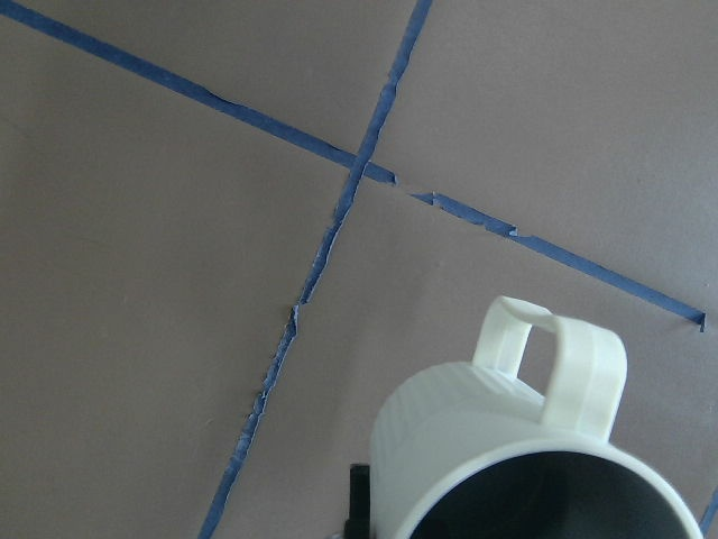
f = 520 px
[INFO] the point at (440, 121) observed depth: 14.3 inches
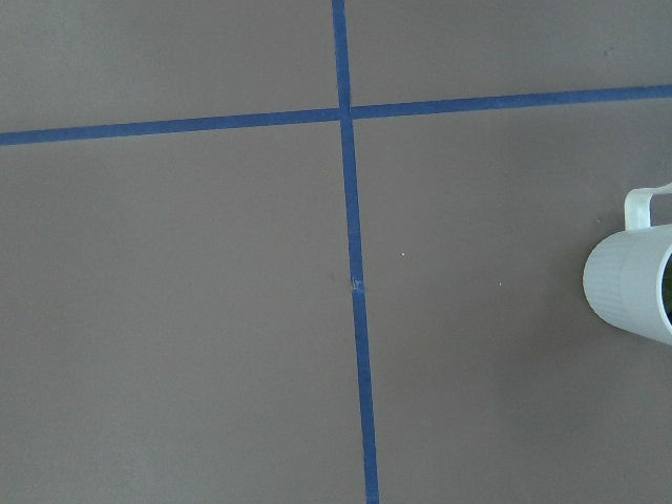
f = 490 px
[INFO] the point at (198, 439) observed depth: 15.1 inches
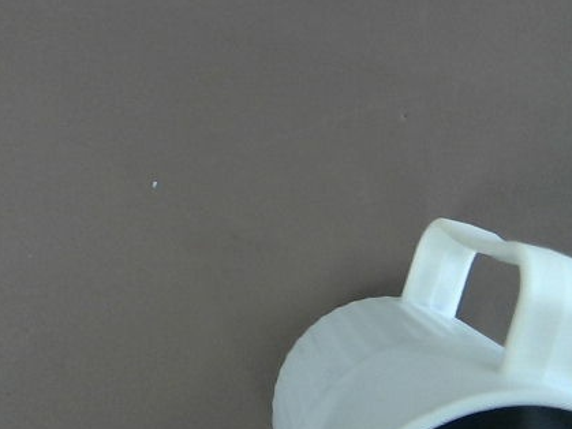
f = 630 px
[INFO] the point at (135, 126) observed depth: 8.7 inches
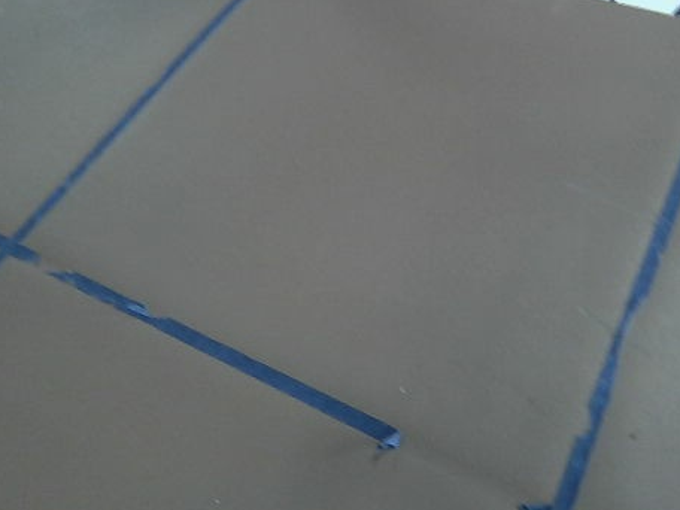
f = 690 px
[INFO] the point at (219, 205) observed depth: 19.3 inches
